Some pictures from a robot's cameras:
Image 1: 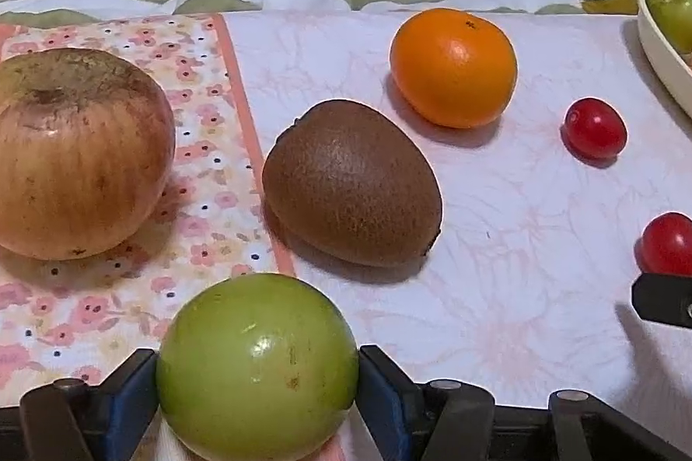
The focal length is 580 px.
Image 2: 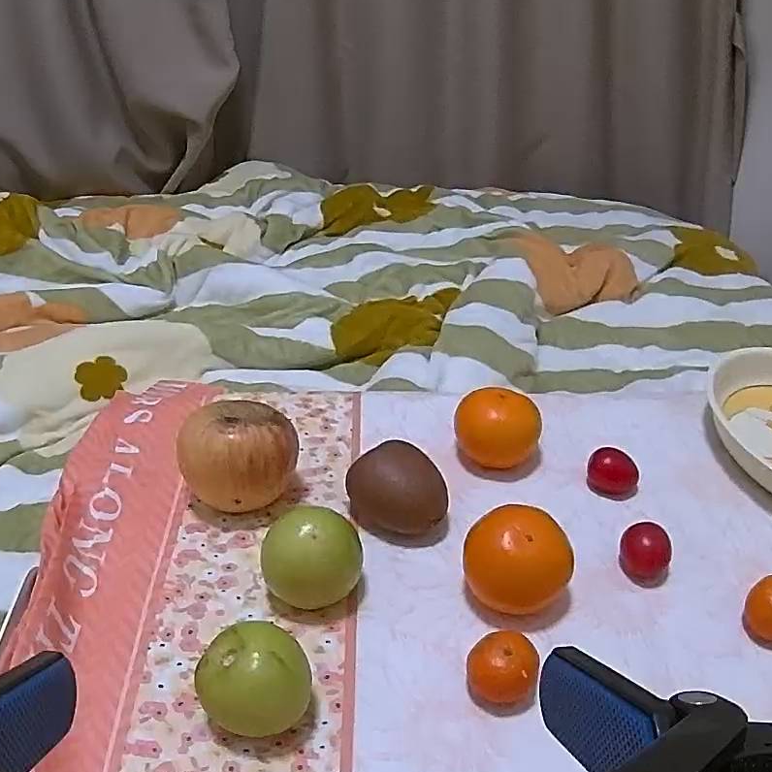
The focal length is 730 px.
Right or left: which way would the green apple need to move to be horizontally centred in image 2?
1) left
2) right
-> 2)
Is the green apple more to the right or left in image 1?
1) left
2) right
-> 2)
